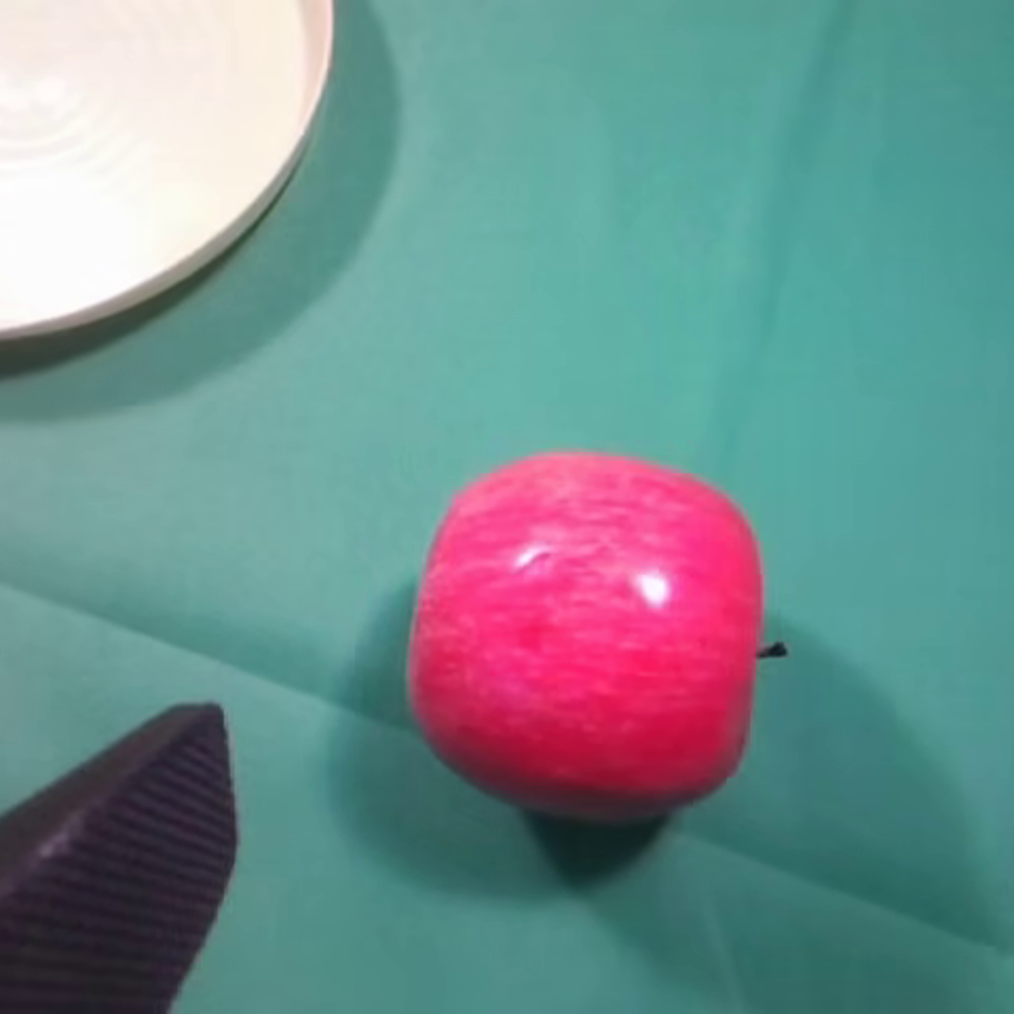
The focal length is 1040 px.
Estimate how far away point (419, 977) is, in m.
0.238
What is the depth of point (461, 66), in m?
0.315
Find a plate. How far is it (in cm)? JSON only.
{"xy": [129, 132], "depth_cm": 29.7}
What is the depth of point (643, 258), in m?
0.298
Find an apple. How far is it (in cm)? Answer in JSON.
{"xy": [586, 643], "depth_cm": 18.6}
